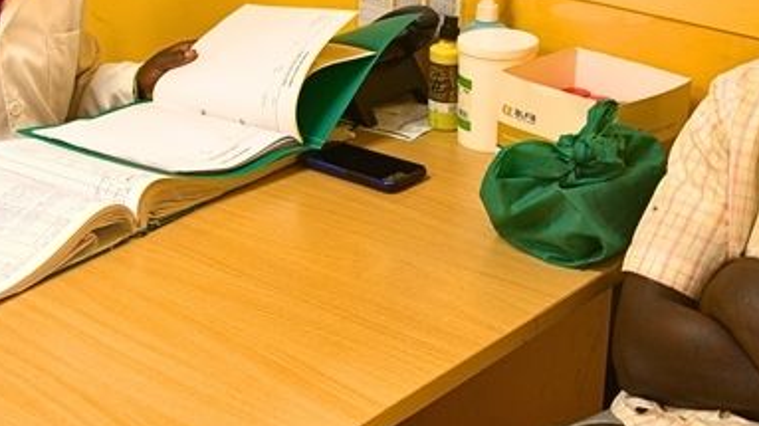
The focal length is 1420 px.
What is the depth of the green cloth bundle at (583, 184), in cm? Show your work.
Edge pixels: (609, 100), (533, 258)
Physical size parallel to the image plane ≈ 20.4 cm
Apparent size = √((609 - 533)² + (258 - 100)²) = 175 px
Distance from the camera = focal length × physical size / apparent size = 1420 × 20.4 / 175 = 165.5 cm
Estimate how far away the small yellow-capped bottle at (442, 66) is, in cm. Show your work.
Edge pixels: (443, 17), (443, 131)
Physical size parallel to the image plane ≈ 16.4 cm
Apparent size = 131 - 17 = 114 px
Distance from the camera = focal length × physical size / apparent size = 1420 × 16.4 / 114 = 204.3 cm
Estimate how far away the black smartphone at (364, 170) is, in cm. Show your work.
Edge pixels: (309, 150), (419, 184)
Physical size parallel to the image plane ≈ 15.1 cm
Apparent size = √((419 - 309)² + (184 - 150)²) = 115 px
Distance from the camera = focal length × physical size / apparent size = 1420 × 15.1 / 115 = 186.5 cm
